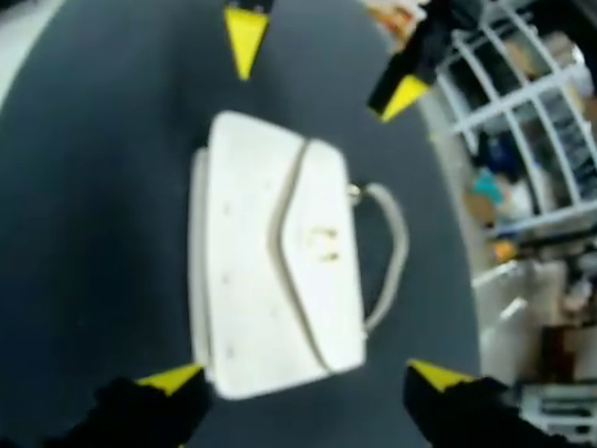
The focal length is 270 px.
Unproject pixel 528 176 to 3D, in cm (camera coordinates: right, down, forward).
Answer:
(219.9, -56.9, 193.5)

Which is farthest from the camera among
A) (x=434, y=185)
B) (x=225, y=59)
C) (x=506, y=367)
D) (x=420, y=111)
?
(x=506, y=367)

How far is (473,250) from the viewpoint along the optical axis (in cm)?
199.2

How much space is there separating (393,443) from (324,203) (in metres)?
0.304

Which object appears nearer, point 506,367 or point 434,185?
point 434,185

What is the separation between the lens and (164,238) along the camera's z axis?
0.657ft

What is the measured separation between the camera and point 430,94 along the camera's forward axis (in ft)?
8.146

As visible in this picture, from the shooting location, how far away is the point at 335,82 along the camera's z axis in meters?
0.377

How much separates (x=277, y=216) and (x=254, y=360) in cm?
10.0

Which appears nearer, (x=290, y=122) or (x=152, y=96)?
(x=152, y=96)

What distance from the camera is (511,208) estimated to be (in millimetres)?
1830

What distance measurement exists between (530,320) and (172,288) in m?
4.326

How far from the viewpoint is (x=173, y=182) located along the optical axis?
0.711ft

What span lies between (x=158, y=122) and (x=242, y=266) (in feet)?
0.549

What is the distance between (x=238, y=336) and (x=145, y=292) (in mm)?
85

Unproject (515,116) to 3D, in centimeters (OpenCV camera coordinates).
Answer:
(218.6, -122.7, 200.1)

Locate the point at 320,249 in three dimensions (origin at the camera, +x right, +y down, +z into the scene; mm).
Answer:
(16, 19, 205)

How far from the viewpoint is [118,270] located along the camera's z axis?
0.571 ft

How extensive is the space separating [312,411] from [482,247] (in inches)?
100.19

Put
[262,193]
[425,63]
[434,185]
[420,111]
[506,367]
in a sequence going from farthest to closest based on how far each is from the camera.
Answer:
[506,367]
[420,111]
[434,185]
[262,193]
[425,63]

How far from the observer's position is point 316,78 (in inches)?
14.02

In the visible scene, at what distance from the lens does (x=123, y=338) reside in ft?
0.525

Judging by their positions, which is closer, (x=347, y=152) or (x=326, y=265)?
(x=326, y=265)
